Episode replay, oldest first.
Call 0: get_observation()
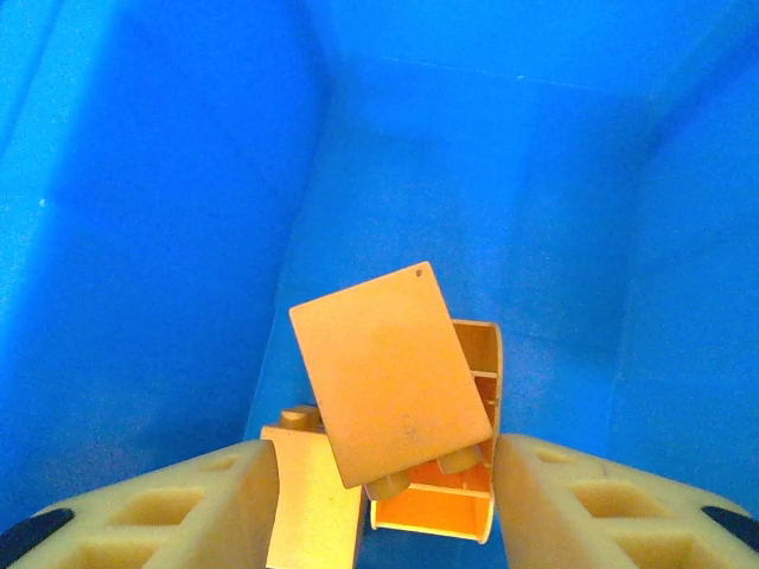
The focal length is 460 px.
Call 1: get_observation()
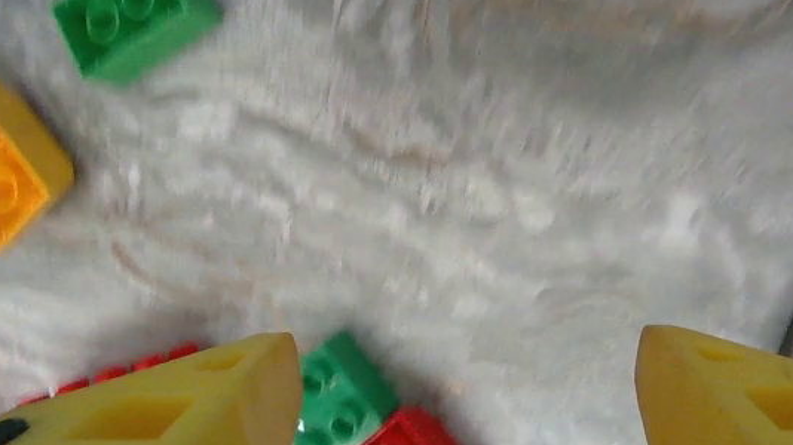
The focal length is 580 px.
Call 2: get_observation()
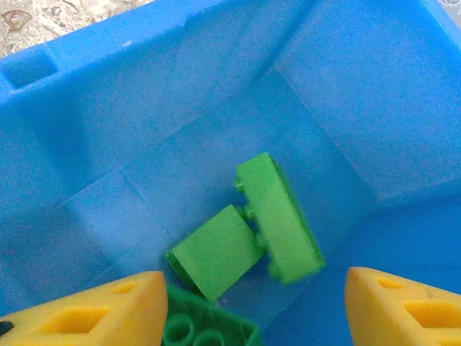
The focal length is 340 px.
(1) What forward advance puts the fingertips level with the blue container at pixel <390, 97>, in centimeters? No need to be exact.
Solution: Approx. 12 cm.
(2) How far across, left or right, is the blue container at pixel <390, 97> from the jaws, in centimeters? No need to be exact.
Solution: Maybe 8 cm right.
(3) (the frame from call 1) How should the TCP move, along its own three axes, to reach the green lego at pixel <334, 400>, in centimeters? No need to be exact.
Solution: 4 cm left, 8 cm down and 6 cm forward in the hand's frame.
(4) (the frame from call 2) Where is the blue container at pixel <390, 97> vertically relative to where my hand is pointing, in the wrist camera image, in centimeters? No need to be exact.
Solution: Around 2 cm up, I think.
